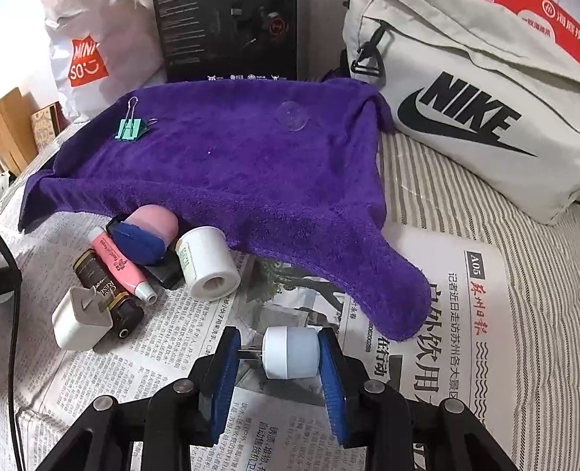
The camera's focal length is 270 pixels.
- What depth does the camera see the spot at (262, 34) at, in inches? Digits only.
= 11.4
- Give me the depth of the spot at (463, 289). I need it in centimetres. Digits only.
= 14.3
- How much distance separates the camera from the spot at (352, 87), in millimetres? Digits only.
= 254
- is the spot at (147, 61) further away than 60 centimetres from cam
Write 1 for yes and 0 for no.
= 0
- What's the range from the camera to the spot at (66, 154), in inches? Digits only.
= 8.9
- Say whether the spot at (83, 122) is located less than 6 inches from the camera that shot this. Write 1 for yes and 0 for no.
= 0
